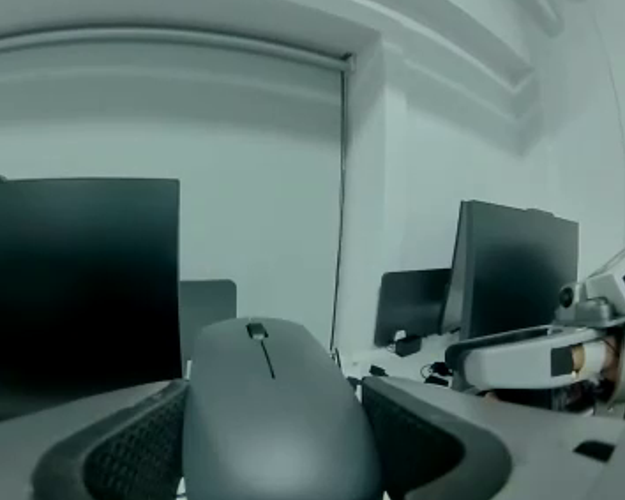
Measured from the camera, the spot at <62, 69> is 51.6 cm away.
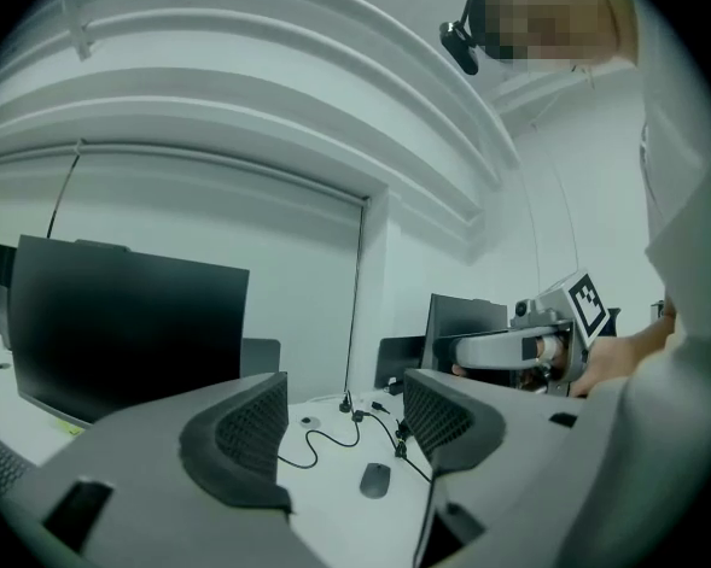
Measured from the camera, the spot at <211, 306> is 22.8 cm away.
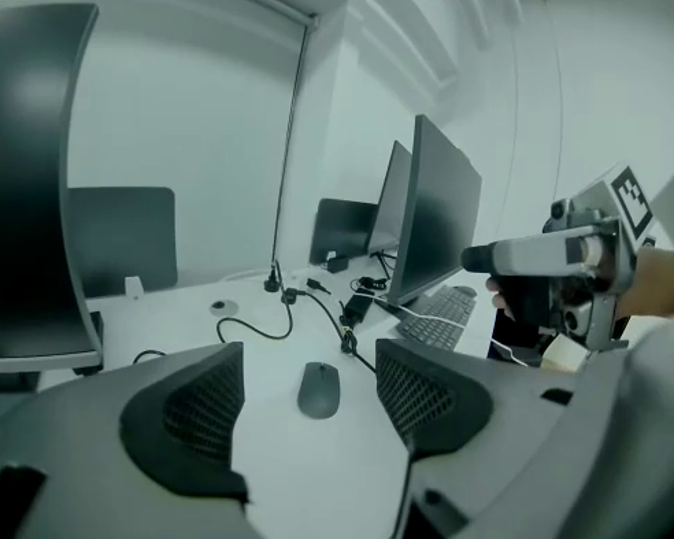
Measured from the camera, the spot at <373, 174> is 90.0 cm away.
